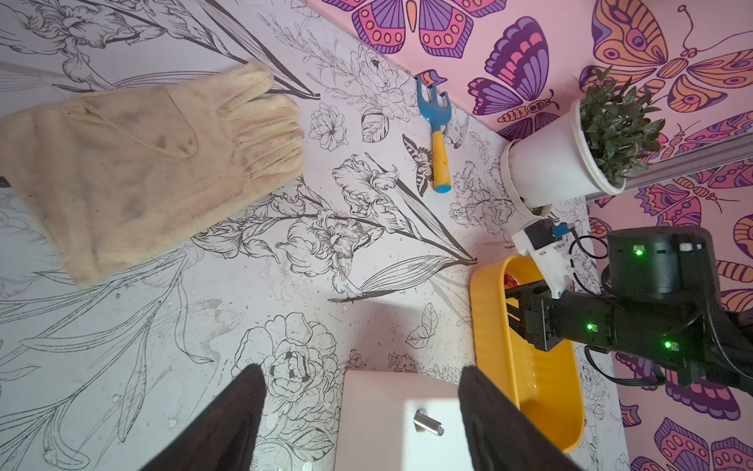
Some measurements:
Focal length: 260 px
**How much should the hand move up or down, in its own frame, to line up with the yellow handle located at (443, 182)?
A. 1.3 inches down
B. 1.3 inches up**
A

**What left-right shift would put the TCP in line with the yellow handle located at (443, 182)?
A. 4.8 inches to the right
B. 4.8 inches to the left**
A

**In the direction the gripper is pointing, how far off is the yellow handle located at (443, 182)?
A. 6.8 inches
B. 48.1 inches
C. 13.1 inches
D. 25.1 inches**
C

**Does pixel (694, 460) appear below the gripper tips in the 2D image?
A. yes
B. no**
A

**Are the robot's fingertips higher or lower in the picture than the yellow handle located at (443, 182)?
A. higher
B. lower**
B

